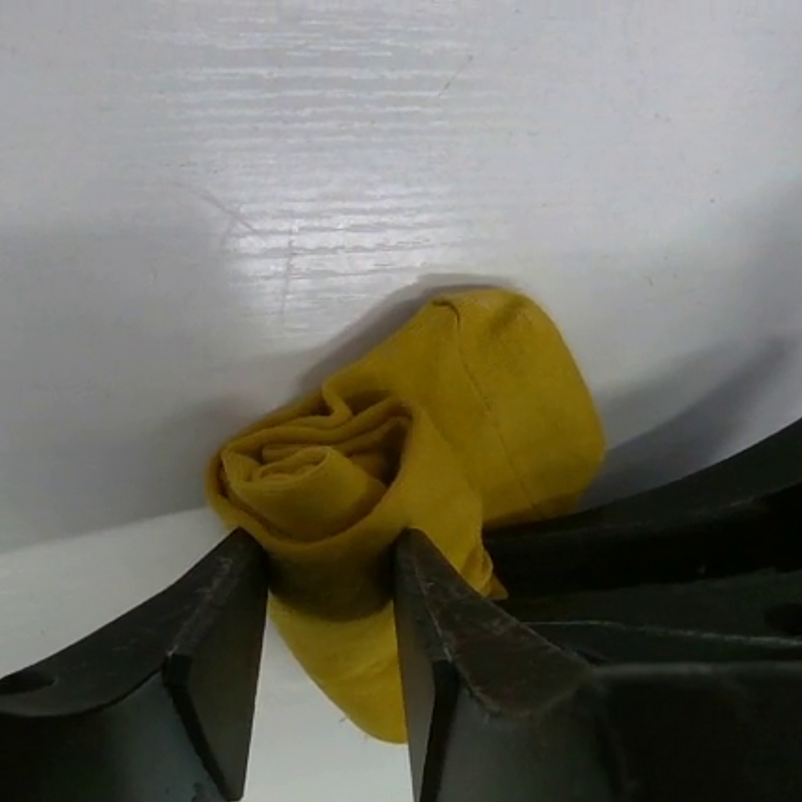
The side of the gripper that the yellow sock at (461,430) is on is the right.
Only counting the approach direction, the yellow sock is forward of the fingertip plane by 1.0in.
